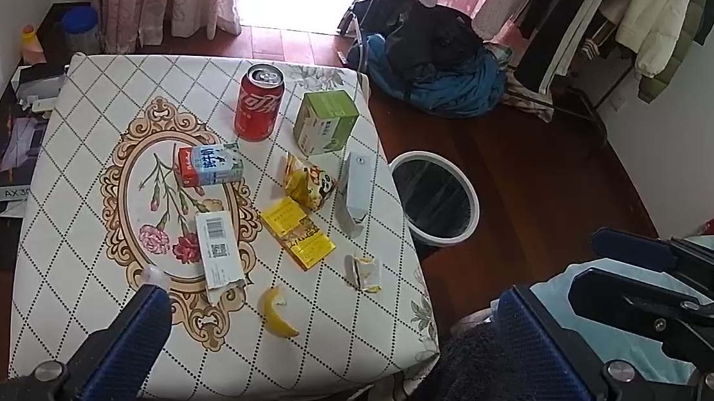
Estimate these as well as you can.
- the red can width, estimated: 6.0 cm.
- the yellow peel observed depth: 44.3 cm.
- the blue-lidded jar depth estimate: 102.0 cm.
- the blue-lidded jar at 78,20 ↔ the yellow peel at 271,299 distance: 114.9 cm.
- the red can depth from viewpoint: 53.7 cm.
